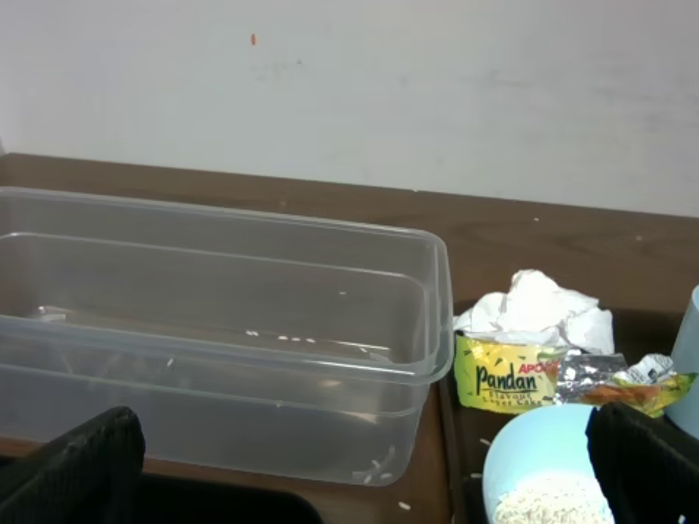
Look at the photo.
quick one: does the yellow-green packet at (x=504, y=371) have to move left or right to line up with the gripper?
left
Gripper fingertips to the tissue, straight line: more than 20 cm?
Yes.
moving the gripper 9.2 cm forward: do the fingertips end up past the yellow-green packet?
No.
